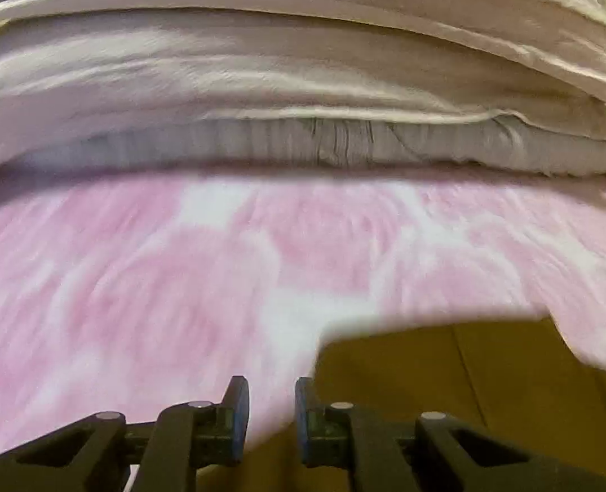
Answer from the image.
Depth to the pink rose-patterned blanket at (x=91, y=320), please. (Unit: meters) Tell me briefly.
From the viewpoint of this photo, the pink rose-patterned blanket at (x=91, y=320) is 0.202 m away.
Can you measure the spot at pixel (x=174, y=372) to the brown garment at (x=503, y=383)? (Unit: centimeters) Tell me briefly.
distance from the spot at pixel (x=174, y=372) to the brown garment at (x=503, y=383) is roughly 17.5 cm
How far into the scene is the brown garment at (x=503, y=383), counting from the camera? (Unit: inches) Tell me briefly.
The brown garment at (x=503, y=383) is at a depth of 8.1 in.
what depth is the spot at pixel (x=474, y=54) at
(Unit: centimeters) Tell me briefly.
Measured from the camera, the spot at pixel (x=474, y=54) is 33.4 cm away.
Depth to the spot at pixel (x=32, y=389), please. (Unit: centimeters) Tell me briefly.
Along the camera's viewing axis, the spot at pixel (x=32, y=389) is 16.7 cm out.
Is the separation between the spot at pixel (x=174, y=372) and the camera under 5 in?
No.
